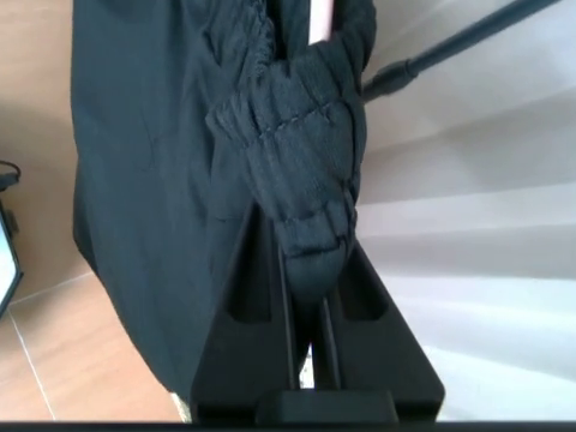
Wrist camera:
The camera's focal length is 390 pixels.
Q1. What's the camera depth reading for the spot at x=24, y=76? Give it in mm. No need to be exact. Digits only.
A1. 945

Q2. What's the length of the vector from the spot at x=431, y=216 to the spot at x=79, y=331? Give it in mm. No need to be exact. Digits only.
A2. 905

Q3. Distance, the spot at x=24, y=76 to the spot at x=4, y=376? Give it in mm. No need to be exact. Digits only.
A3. 751

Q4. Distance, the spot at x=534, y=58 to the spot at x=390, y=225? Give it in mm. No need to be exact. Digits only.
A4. 429

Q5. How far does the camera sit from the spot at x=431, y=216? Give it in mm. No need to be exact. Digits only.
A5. 804

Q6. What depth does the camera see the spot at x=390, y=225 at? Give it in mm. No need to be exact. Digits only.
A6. 905

